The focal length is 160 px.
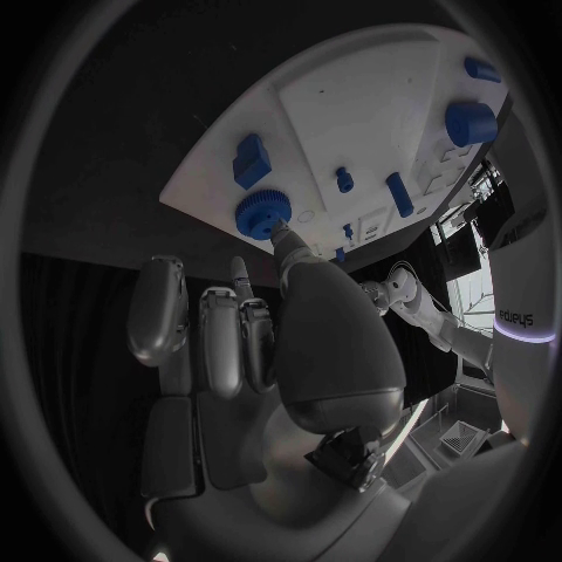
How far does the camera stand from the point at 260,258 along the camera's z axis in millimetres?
289

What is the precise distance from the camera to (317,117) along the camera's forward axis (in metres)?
0.072

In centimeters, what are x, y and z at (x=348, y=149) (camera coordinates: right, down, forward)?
(5.3, -7.9, 9.5)

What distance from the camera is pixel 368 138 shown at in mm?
86

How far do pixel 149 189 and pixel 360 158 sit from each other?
17.7 centimetres

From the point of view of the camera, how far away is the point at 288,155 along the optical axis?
0.356ft

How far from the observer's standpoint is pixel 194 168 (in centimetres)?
9.5

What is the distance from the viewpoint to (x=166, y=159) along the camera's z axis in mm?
84

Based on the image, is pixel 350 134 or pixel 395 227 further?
pixel 395 227

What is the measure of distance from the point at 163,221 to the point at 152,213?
16mm

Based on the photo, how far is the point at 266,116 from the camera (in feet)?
0.256

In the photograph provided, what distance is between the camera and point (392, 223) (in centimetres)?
25.7

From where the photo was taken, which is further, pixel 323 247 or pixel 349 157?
pixel 323 247

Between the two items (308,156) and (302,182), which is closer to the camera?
(308,156)

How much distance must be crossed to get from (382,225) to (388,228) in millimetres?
37

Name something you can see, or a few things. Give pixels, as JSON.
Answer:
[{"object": "white arm casing", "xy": [520, 316]}]

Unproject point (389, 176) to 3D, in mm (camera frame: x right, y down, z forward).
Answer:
(116, -87, 125)

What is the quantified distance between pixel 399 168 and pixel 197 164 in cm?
18.5
